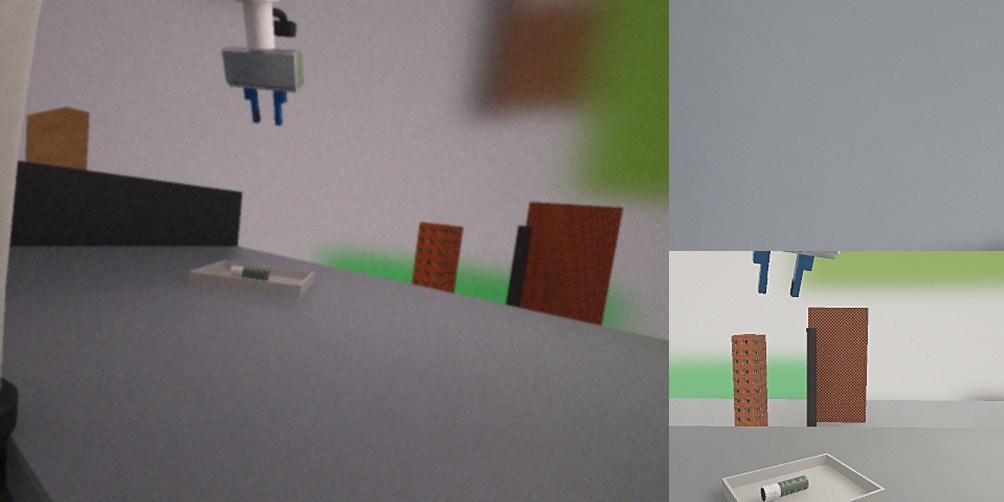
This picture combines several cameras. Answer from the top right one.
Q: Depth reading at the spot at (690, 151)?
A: 493 mm
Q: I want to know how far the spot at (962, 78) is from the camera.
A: 488 mm
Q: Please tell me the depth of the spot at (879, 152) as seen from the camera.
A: 477 mm
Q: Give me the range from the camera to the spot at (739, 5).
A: 527 mm
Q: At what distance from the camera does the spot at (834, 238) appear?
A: 460 mm
